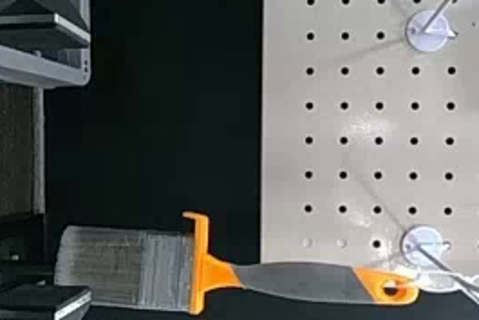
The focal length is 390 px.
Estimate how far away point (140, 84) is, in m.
0.413
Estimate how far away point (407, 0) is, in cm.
32.2
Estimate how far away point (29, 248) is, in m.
0.425
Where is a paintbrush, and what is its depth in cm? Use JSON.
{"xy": [145, 270], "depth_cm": 25.3}
